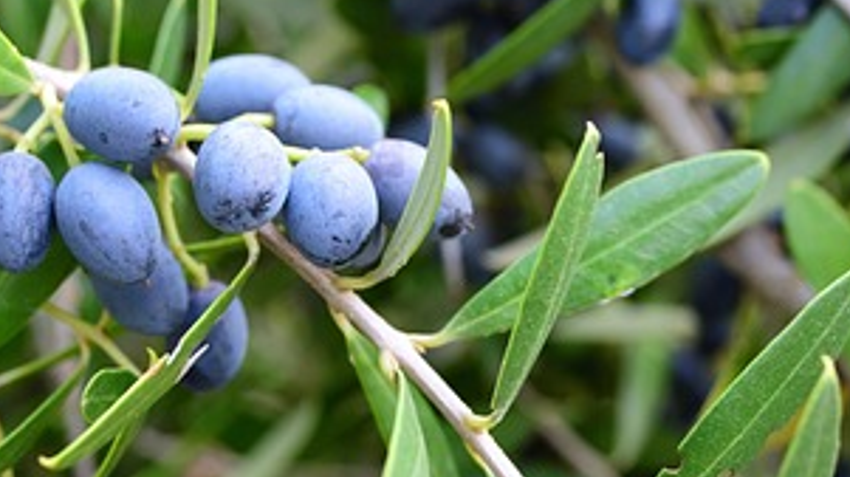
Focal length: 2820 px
- Before I do anything, I need to know how wide the green leaf at (x=631, y=238) is. In inches, please. Digits only.
= 0.5
- Roughly how long would you say the green leaf at (x=631, y=238) is? In inches, please. Digits only.
= 1.9
- Measure the straight-line distance from the green leaf at (x=631, y=238) to the cluster of olives at (x=227, y=190). In inches, please. Digits only.
= 2.5
